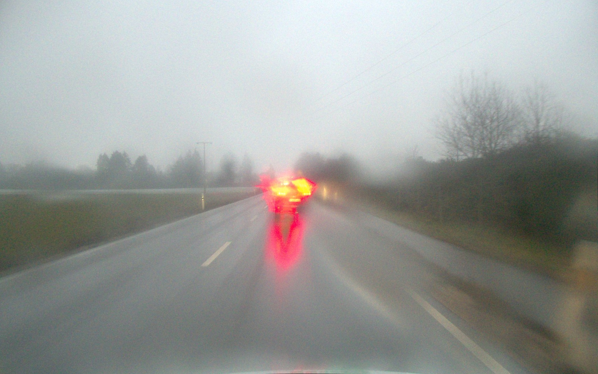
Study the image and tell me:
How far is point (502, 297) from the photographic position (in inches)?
290

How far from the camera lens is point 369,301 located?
6821 millimetres

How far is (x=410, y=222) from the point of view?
23.9 m

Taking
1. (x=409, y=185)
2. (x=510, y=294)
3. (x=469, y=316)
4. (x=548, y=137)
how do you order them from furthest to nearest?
1. (x=409, y=185)
2. (x=548, y=137)
3. (x=510, y=294)
4. (x=469, y=316)

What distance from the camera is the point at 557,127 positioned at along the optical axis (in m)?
30.1

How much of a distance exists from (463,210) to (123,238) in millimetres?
14285

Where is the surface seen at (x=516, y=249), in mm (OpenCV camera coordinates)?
(5867, 1604, 13541)

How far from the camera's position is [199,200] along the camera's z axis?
113 ft

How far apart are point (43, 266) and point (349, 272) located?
672 cm

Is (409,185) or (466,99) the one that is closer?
(466,99)

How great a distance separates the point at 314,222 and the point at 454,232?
584 cm

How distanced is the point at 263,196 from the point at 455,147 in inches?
464

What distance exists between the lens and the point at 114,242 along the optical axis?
16.1 meters

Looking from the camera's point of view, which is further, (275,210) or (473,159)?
(473,159)

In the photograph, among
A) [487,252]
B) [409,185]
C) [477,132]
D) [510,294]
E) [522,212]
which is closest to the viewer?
[510,294]

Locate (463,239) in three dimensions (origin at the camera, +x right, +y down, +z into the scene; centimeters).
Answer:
(533, 163, 1628)

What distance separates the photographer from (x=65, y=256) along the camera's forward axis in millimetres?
12638

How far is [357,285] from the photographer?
7.75 m

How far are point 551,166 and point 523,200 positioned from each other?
4254 mm

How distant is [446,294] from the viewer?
294 inches

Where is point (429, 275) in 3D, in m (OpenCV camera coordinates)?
(2.42, 1.56, 9.32)

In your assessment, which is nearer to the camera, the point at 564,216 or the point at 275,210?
the point at 564,216

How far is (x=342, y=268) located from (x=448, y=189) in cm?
1816
